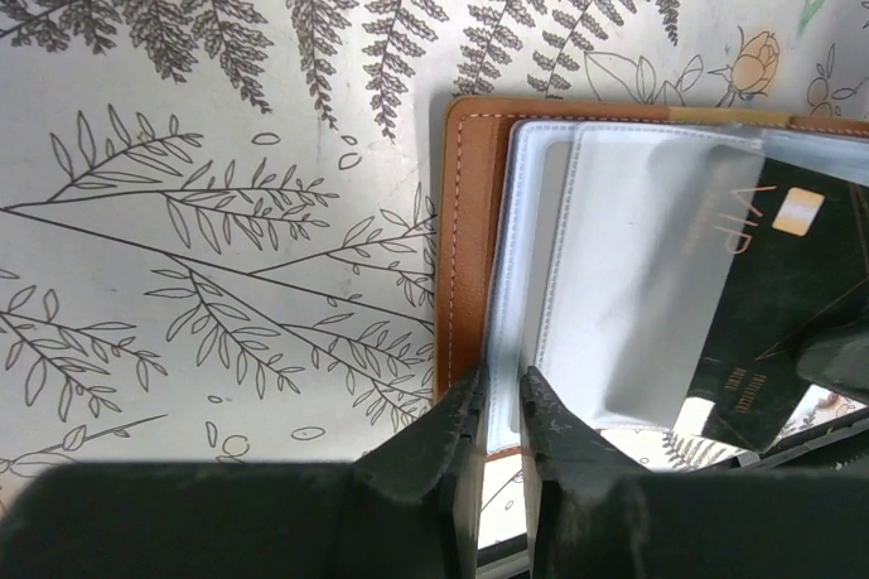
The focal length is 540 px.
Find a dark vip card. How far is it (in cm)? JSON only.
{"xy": [815, 240], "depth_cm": 14.0}
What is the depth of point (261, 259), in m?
0.116
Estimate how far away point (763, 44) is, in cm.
15.7
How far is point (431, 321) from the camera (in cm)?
14.1
